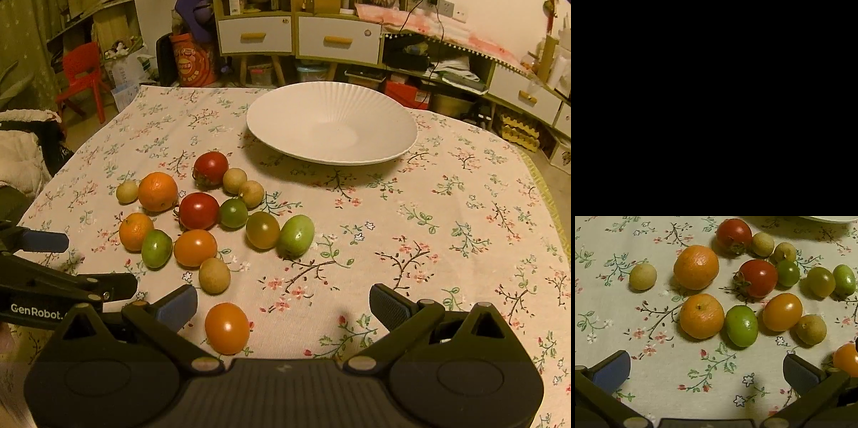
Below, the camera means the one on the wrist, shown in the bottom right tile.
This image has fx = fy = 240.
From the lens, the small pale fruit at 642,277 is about 21.7 centimeters away.
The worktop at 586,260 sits 25.1 centimeters from the camera.
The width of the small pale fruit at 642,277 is 2.7 centimeters.
